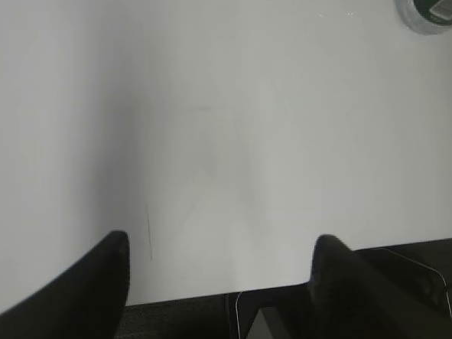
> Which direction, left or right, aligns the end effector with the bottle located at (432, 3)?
Right
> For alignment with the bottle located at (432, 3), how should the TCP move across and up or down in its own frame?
18.1 cm to the right / 7.5 cm up
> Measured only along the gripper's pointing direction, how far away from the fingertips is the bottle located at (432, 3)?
25.1 cm
